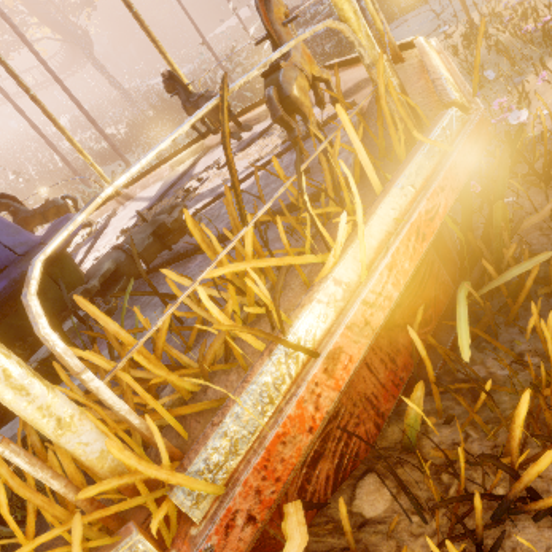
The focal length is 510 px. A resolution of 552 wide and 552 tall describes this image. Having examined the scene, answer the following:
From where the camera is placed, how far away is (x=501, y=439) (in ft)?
6.60

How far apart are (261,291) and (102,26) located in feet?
285

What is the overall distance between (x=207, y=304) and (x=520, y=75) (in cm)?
646

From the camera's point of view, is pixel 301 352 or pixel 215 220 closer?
pixel 301 352

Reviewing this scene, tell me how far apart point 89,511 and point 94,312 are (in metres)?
0.59

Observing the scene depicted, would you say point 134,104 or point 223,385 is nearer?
point 223,385

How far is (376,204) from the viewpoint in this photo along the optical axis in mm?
1903

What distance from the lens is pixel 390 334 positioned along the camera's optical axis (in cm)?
238

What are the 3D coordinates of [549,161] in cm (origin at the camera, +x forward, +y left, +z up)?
(339, -192, 80)

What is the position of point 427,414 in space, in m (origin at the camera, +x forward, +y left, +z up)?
(2.32, -0.73, -0.66)

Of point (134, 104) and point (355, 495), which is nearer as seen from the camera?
point (355, 495)

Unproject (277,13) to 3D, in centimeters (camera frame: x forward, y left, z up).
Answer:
(331, -4, 163)

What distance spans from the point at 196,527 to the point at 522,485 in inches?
36.9

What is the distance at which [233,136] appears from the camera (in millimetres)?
5838

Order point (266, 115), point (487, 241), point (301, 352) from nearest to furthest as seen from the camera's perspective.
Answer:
point (301, 352) < point (487, 241) < point (266, 115)

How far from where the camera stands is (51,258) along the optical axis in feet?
13.5

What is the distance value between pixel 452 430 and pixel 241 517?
4.19ft

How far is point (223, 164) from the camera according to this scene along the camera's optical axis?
216 inches

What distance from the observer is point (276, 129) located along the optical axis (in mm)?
5391

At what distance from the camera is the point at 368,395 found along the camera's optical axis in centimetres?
224

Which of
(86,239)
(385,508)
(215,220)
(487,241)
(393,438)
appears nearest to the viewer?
(385,508)

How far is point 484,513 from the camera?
172 centimetres

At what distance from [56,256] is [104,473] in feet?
10.6
